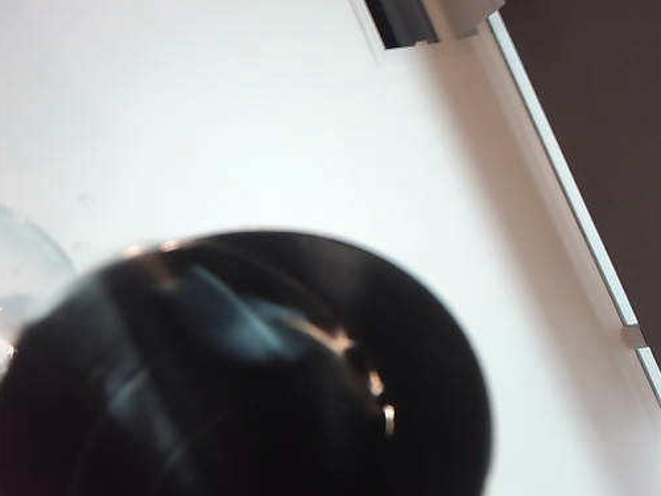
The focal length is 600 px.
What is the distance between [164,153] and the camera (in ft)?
1.278

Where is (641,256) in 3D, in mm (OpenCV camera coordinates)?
(272, 8, 518)

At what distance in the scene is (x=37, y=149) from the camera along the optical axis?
353 mm

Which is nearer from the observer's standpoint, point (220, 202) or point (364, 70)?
point (220, 202)

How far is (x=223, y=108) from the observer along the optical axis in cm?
42.1

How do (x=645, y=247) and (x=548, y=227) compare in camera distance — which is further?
(x=548, y=227)

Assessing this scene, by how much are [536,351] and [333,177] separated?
22.8cm

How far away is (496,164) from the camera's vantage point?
54.2cm

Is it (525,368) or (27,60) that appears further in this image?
(525,368)

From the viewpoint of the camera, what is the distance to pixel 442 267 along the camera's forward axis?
476 millimetres

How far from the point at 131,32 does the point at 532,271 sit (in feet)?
1.208

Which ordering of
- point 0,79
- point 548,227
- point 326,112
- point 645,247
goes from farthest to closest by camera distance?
1. point 548,227
2. point 645,247
3. point 326,112
4. point 0,79

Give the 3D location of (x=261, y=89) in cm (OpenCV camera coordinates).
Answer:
(-4.9, -11.5, 44.1)

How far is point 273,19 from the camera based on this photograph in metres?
0.465

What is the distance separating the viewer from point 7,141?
13.64 inches

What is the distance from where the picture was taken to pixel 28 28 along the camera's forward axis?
37.2 cm

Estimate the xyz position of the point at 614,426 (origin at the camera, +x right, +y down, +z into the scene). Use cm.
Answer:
(25.1, 15.8, 51.9)

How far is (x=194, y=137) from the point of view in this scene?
0.404 meters

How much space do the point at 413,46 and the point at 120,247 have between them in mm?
316

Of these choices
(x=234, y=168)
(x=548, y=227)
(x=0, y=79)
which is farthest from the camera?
(x=548, y=227)

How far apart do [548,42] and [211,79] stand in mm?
301

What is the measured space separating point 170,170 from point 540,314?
0.329 metres

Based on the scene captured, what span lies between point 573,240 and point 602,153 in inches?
3.45
